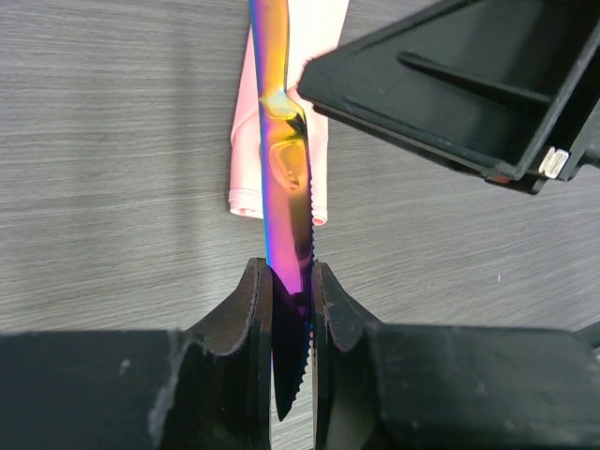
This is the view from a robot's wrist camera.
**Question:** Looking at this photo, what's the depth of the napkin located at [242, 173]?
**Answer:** Roughly 0.290m.

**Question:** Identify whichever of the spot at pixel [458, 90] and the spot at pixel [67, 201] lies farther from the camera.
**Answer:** The spot at pixel [67, 201] is the farther one.

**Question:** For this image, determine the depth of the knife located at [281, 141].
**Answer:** The depth is 0.140m.

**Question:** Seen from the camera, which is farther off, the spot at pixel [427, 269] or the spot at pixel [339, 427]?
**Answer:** I'd go with the spot at pixel [427, 269].

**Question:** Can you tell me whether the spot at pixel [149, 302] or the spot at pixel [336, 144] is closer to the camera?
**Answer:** The spot at pixel [149, 302] is closest.

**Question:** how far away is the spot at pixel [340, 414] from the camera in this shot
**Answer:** Looks like 0.059m.

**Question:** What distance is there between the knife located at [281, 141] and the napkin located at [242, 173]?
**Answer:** About 0.155m apart.

